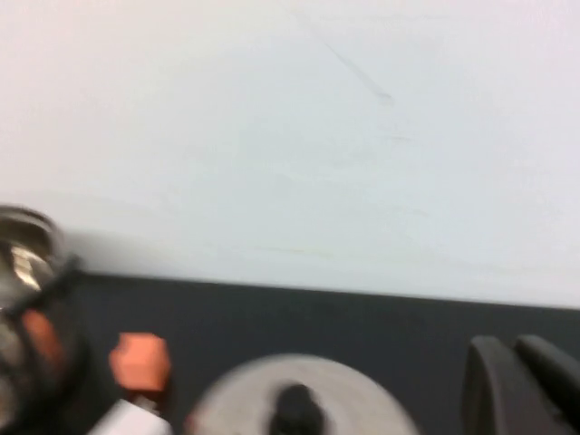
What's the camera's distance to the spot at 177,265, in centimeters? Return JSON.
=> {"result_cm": 69.0}
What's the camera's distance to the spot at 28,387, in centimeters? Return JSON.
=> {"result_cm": 47.8}
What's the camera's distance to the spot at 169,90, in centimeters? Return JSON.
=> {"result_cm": 55.6}
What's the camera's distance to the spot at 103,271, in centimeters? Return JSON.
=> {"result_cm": 72.6}
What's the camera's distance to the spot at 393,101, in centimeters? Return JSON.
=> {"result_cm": 50.8}
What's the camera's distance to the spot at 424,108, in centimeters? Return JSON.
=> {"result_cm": 50.5}
